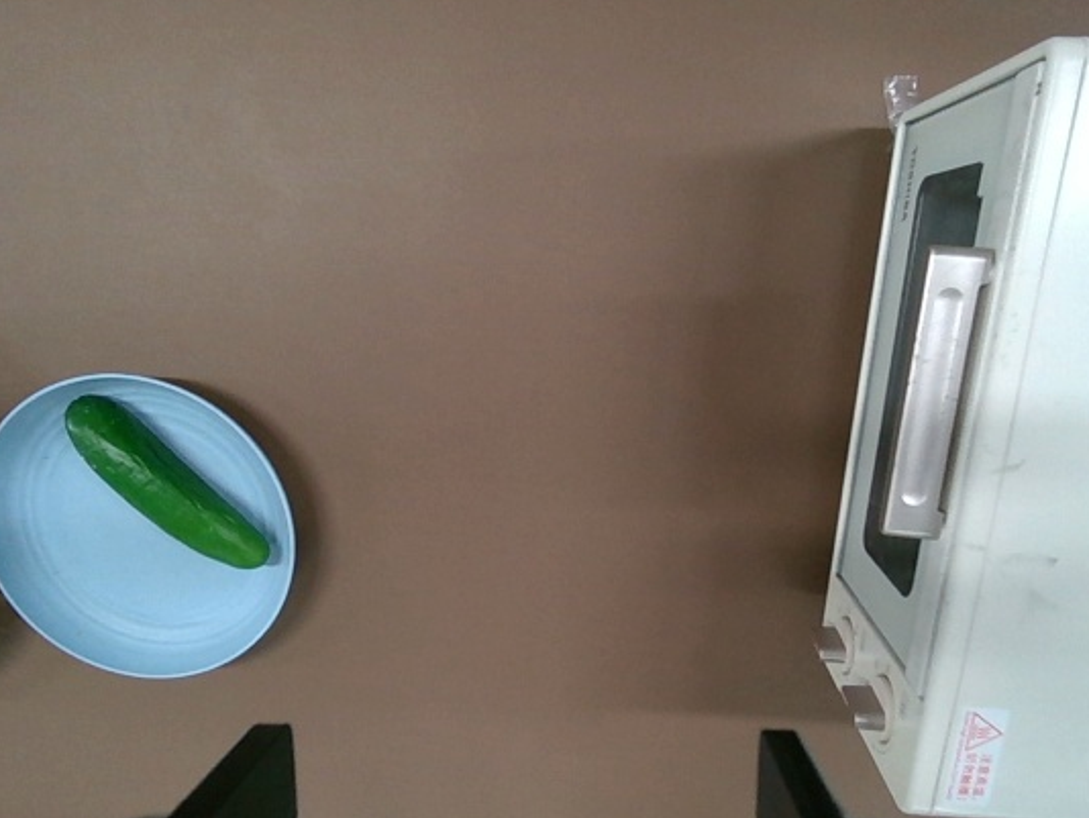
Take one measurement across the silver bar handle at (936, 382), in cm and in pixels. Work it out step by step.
True span: about 13.1 cm
Endpoints: (907, 534), (962, 250)
Span in pixels = sqrt((962 - 907)^2 + (534 - 250)^2) = 289 px
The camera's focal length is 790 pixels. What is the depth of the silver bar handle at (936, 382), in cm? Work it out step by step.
Distance = focal length * true span / span in pixels = 790 * 13.1 / 289 = 35.8 cm
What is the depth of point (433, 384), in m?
0.544
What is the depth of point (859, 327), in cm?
53.1
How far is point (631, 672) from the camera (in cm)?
60.1
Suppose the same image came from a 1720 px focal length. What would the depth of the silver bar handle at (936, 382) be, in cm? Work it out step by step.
Distance = focal length * true span / span in pixels = 1720 * 13.1 / 289 = 78.0 cm
